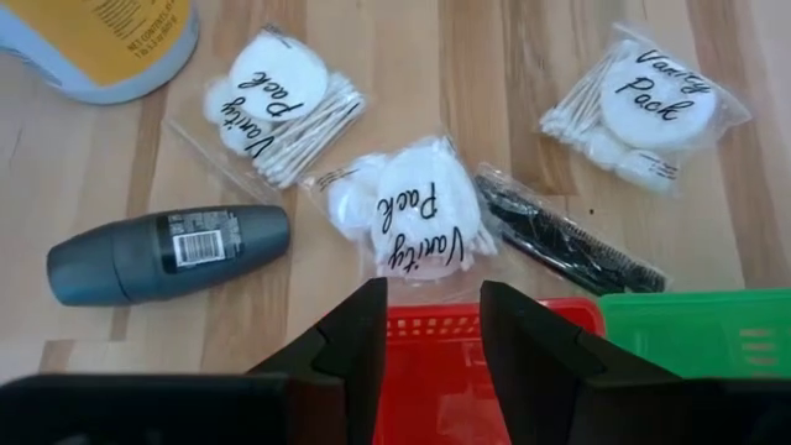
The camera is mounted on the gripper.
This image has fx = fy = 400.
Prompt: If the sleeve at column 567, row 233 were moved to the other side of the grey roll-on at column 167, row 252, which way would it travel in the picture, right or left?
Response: Left

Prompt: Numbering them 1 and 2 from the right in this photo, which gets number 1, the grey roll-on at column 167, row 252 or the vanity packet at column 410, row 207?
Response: The vanity packet

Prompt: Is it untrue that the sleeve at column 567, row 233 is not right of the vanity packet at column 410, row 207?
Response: Yes

